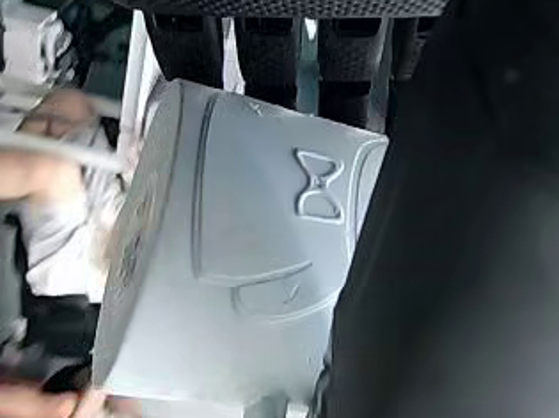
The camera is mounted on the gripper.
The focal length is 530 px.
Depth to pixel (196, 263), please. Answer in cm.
Its depth is about 9.9 cm.
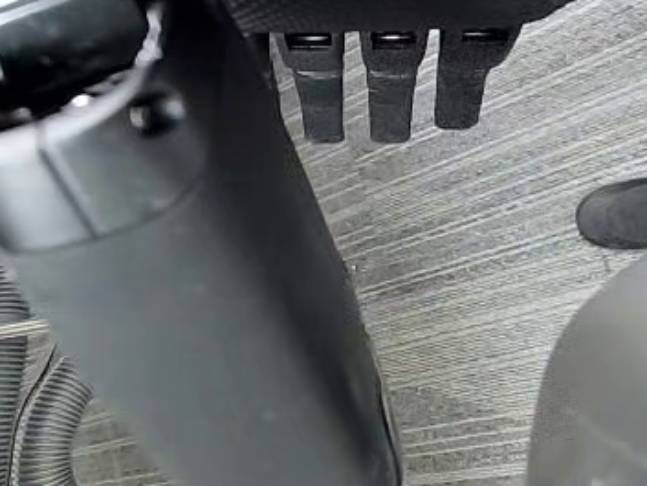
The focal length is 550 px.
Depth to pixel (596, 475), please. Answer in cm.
Its depth is about 16.2 cm.
